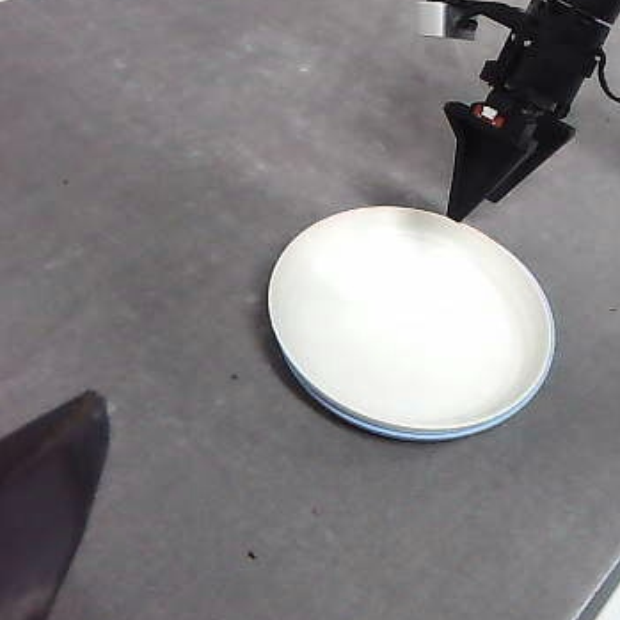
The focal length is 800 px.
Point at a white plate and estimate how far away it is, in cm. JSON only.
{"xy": [405, 318], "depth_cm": 59.3}
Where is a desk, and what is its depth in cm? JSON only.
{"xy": [96, 144], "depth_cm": 70.4}
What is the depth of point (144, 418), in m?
0.518
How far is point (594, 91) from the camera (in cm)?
85.7
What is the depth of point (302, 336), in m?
0.562
